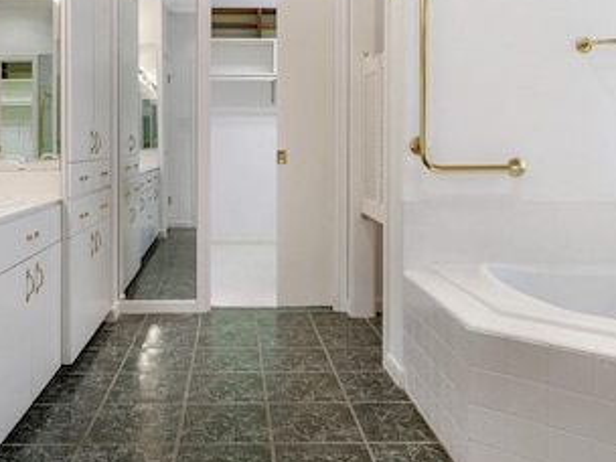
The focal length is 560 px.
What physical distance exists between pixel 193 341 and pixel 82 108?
1.34m

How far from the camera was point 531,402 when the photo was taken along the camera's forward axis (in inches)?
68.6

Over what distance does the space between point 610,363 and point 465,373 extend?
0.40 metres

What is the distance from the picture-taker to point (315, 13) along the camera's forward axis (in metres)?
3.41

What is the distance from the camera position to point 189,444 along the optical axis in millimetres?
1977

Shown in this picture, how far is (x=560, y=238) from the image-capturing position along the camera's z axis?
248 cm

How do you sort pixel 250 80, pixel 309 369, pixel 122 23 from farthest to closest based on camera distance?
pixel 250 80, pixel 122 23, pixel 309 369

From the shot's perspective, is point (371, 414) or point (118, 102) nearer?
point (371, 414)

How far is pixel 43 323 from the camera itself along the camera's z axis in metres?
2.18

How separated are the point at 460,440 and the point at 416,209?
88 centimetres

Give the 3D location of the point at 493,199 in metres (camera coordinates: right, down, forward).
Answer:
(0.74, -0.14, 2.41)

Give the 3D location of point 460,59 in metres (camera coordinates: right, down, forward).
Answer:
(0.61, -0.71, 2.32)

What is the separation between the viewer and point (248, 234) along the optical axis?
6091 mm

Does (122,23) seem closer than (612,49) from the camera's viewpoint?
No

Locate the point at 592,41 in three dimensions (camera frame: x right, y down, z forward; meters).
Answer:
(1.14, -0.78, 2.37)

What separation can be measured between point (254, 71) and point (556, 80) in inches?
154

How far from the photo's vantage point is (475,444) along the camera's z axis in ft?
6.04

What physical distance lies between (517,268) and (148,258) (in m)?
2.89

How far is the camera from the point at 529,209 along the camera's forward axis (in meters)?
2.44

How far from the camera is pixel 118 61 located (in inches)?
127

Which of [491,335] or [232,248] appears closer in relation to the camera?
[491,335]

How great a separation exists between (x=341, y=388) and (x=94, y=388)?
105 centimetres

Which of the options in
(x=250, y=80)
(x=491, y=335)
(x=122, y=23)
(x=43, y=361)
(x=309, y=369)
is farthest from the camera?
(x=250, y=80)
